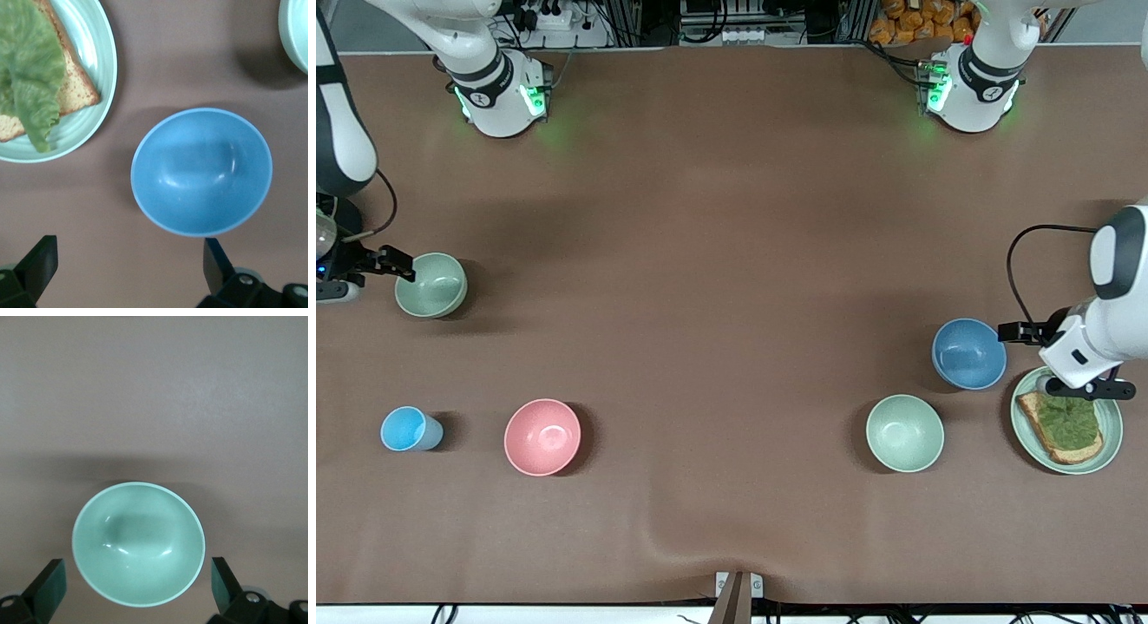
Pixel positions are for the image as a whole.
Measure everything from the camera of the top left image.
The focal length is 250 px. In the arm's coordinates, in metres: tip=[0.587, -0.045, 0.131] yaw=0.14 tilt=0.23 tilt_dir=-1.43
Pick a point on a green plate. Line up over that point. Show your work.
Green plate: at (102, 71)
Where the gripper would land: (135, 192)
Offset right in the picture ≈ -0.031 m
Offset up in the picture ≈ 0.114 m
Picture right, in the arm's axes = (cos(yaw), sin(yaw)) = (cos(0.14), sin(0.14)) = (0.990, 0.140)
Picture up, in the arm's axes = (-sin(yaw), cos(yaw)) = (-0.140, 0.990)
Move = offset right × picture right + offset up × picture up = -0.031 × (0.990, 0.140) + 0.114 × (-0.140, 0.990) = (-0.047, 0.109) m
New position = tip + move = (0.587, -0.045) + (-0.047, 0.109) = (0.540, 0.064) m
Length of the move = √((-0.047)² + 0.109²) = 0.119 m
Already lined up (within 0.02 m)? 0.119 ≥ 0.02, so no
